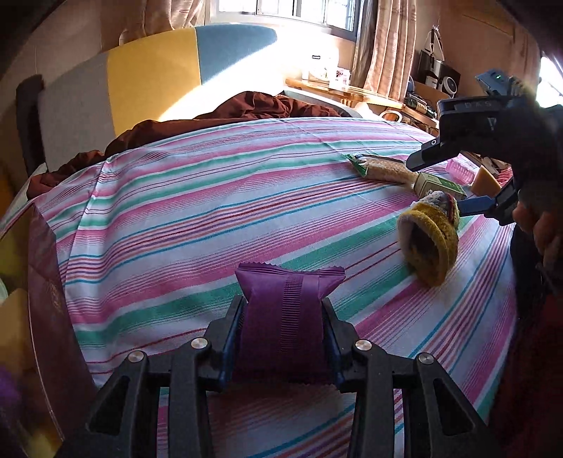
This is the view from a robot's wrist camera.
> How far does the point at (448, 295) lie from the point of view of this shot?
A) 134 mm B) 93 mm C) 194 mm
A) 134 mm
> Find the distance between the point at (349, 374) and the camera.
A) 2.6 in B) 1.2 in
A) 2.6 in
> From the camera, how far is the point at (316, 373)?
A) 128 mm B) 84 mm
B) 84 mm
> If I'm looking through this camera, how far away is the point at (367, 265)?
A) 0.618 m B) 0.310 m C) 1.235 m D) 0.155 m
D) 0.155 m
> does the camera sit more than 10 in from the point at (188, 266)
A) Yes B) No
B) No
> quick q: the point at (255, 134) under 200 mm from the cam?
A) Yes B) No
B) No
